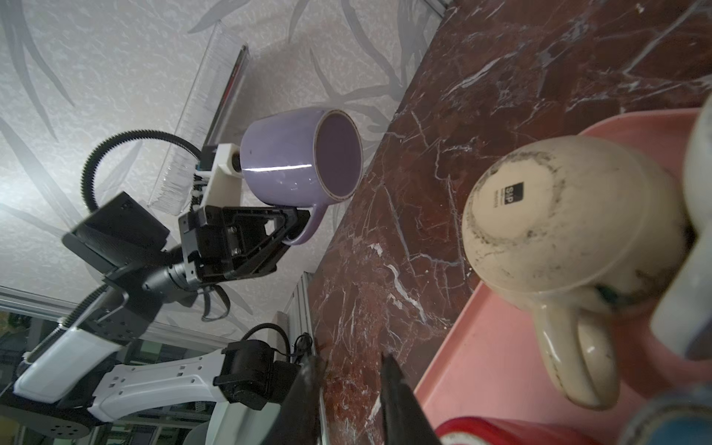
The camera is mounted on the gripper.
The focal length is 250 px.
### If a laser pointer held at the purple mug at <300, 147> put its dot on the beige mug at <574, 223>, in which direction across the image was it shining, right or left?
Right

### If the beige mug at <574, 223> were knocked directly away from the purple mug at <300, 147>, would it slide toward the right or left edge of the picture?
Right

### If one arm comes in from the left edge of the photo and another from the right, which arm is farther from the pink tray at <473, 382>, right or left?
Left

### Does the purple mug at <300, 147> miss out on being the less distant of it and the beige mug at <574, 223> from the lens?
Yes

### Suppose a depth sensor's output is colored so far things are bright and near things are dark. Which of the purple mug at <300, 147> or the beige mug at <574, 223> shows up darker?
The beige mug

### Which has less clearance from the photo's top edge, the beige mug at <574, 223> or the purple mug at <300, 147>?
The purple mug

